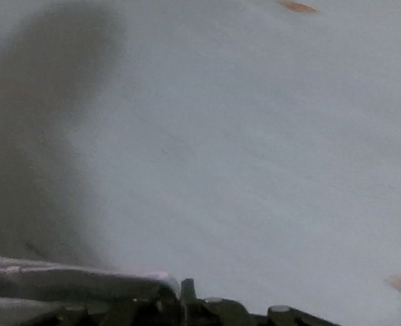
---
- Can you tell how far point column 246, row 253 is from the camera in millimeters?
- 435 mm
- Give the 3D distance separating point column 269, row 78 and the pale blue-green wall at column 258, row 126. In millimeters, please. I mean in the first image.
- 78 mm
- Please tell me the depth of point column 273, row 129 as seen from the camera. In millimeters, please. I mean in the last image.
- 447 mm
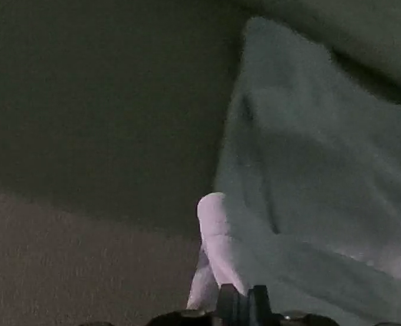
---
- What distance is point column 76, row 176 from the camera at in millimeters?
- 249 mm
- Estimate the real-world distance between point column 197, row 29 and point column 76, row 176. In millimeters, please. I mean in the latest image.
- 202 mm
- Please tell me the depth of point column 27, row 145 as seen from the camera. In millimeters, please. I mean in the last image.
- 249 mm
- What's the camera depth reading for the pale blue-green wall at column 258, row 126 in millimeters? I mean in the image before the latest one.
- 449 mm
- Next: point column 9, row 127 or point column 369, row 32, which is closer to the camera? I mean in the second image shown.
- point column 9, row 127
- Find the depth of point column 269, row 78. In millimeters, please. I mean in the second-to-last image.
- 453 mm
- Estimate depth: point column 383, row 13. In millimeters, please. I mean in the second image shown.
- 426 mm
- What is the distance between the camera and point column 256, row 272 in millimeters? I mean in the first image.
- 431 mm
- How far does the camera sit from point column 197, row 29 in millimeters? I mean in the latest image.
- 388 mm
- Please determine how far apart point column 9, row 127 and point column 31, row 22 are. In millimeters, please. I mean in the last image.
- 109 mm
